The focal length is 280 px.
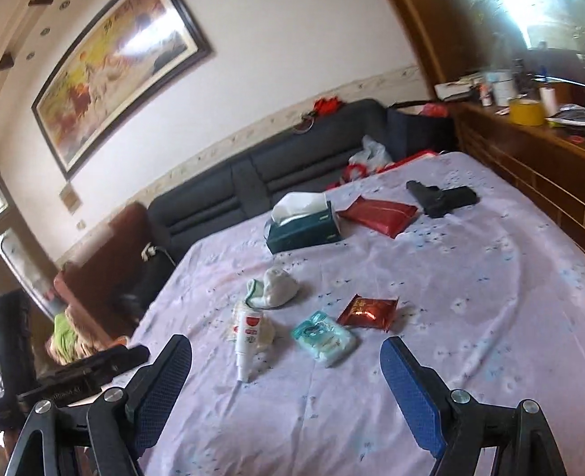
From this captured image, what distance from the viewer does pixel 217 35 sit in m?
1.379

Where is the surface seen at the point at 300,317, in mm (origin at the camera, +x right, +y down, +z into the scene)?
(12, 120, 406)

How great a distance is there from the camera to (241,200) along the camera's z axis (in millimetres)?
1664

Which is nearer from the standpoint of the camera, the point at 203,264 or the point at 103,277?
the point at 203,264

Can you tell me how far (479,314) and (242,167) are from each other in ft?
5.077

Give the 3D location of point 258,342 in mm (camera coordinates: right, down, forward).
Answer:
(-45, 138, 346)

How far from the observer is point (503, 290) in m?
0.272

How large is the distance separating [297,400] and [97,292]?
1788 millimetres

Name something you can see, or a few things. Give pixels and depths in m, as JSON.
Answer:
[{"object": "cloth", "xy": [469, 312], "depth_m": 0.277}, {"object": "bottle", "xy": [244, 338], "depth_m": 0.342}]

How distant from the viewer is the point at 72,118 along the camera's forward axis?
5.604 feet

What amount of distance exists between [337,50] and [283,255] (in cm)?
147.4

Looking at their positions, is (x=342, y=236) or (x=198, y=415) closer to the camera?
(x=198, y=415)

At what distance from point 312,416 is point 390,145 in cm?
128.1

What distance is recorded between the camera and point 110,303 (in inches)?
61.64

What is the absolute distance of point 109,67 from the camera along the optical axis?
148.0 cm

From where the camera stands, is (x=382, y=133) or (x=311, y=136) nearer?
(x=382, y=133)

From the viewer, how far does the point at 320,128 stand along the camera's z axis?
146.5cm

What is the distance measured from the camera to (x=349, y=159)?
4.786 ft
